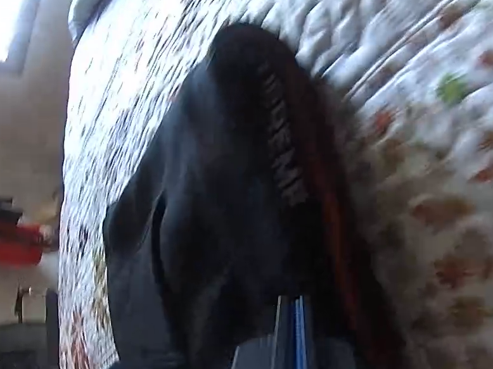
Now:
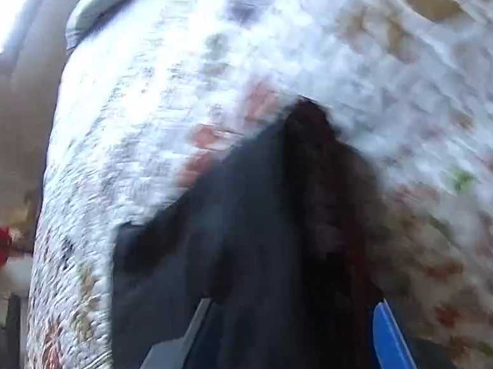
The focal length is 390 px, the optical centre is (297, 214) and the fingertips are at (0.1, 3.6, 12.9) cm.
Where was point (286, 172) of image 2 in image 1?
[240, 114]
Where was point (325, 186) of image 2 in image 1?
[290, 125]
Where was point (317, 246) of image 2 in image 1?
[288, 198]
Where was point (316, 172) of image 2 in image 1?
[277, 110]
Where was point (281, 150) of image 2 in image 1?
[235, 89]
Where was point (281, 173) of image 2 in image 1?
[234, 116]
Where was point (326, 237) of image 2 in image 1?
[296, 185]
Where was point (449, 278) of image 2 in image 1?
[450, 222]
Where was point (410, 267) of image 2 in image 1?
[401, 212]
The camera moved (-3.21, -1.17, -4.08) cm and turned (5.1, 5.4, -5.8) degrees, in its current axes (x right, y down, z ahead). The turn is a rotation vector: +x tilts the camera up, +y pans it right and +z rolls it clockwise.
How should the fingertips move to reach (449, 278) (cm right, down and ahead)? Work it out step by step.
In image 1: (450, 222)
Lens distortion: too large to triangulate
Depth ~ 17.2 cm
Right of the camera ~ 7.2 cm
Down from the camera ~ 3.0 cm
Offset = (right, down, depth) - fingertips = (7.2, 3.0, 17.2) - (0.1, 3.6, 12.9) = (7.1, -0.6, 4.3) cm
If I closed now, would that point be between the fingertips? no
